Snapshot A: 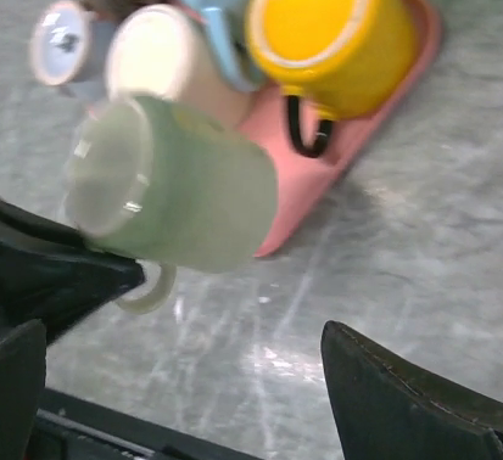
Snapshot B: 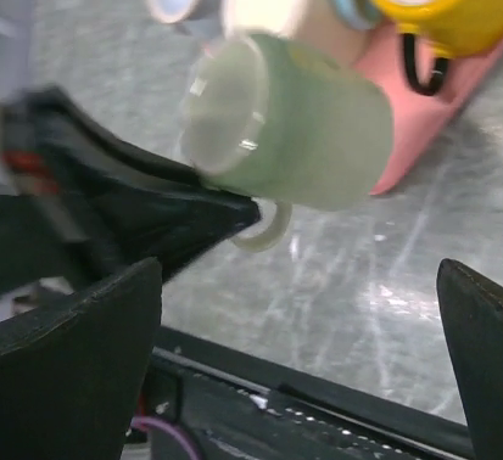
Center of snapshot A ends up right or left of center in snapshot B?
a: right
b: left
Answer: a: right
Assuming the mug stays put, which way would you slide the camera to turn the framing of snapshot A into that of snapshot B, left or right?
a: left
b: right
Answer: a: left
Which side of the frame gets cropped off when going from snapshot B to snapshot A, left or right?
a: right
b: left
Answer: b: left
